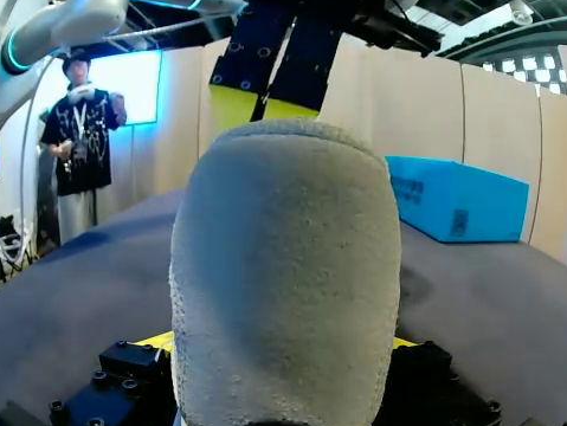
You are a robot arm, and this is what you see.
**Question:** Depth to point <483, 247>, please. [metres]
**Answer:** The camera is 0.34 m from point <483, 247>.

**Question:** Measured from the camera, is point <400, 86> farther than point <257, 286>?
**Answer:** yes

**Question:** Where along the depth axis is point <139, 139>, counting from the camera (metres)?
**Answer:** It's 1.68 m away.

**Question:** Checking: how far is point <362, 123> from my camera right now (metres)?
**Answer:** It's 1.70 m away.

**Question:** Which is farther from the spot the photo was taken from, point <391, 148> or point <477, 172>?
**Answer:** The more distant is point <391, 148>.

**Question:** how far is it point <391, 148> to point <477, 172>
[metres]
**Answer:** 1.50 m or so.

